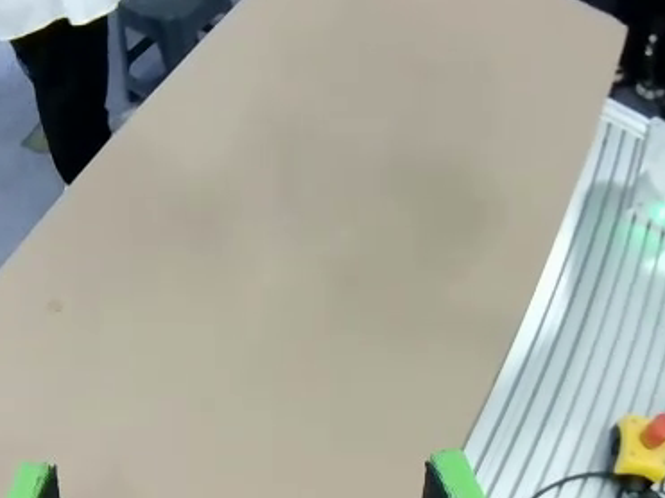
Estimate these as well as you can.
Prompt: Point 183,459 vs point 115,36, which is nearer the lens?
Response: point 183,459

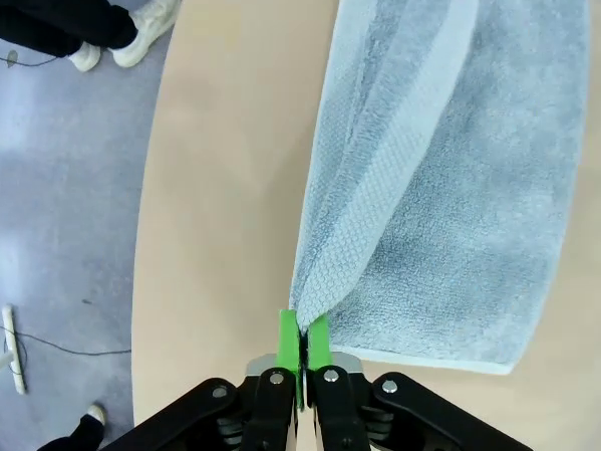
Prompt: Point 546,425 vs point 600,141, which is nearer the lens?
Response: point 600,141

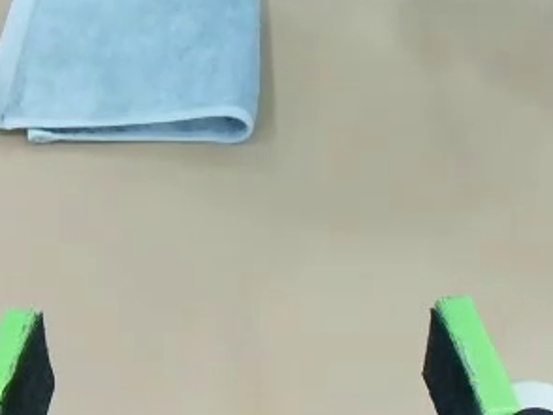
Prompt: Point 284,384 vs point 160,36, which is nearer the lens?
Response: point 284,384

